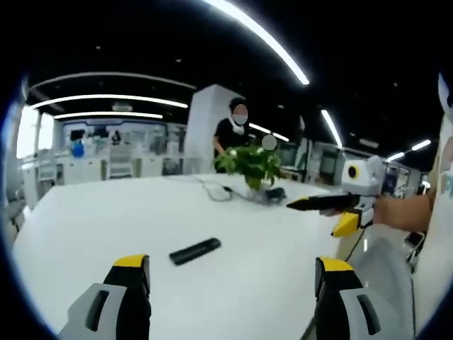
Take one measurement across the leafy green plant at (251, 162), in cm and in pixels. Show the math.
True span ≈ 33.9 cm
Opposite edges: (228, 148), (275, 177)
Apparent span = √((275 − 228)² + (177 − 148)²) = 55 px
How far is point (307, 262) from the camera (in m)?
0.348
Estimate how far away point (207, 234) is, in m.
0.452
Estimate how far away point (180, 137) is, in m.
3.893
